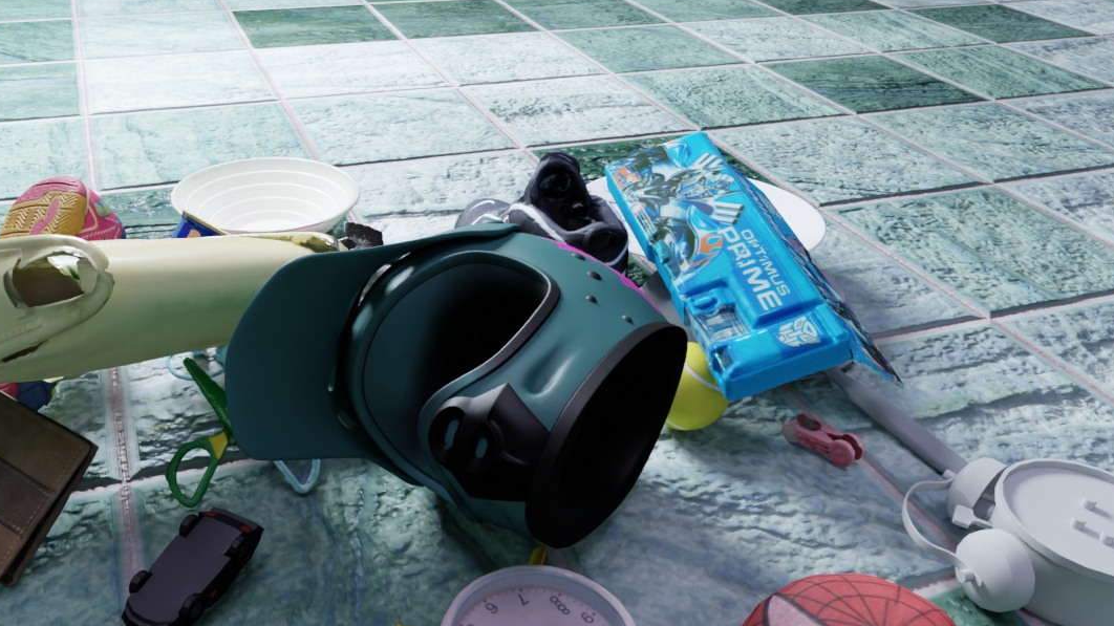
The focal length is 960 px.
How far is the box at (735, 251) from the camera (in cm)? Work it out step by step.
Edges: (606, 167), (898, 380)
Actual size ≈ 27.4 cm
Apparent size = √((898 - 606)² + (380 - 167)²) = 361 px
Depth = focal length × actual size / apparent size = 960 × 27.4 / 361 = 72.9 cm
